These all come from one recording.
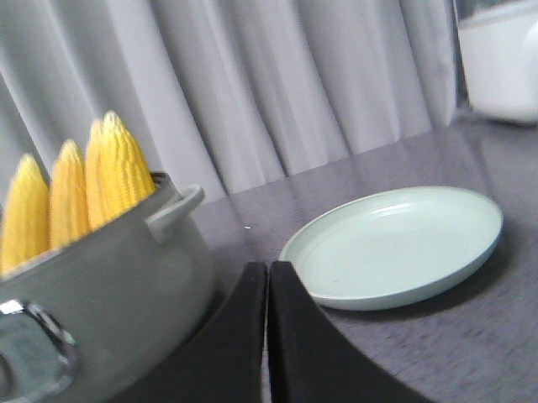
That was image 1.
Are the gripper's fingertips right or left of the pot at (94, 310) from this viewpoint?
Right.
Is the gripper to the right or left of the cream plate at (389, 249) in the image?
Left.
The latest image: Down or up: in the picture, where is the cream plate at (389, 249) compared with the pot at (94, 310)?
Up.
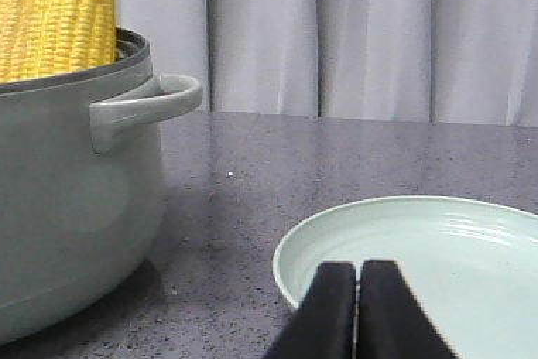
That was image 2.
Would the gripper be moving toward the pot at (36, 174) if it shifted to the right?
No.
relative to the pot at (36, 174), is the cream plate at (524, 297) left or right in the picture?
Right.
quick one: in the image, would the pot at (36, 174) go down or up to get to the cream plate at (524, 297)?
Down.
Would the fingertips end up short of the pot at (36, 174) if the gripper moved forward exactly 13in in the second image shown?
No.
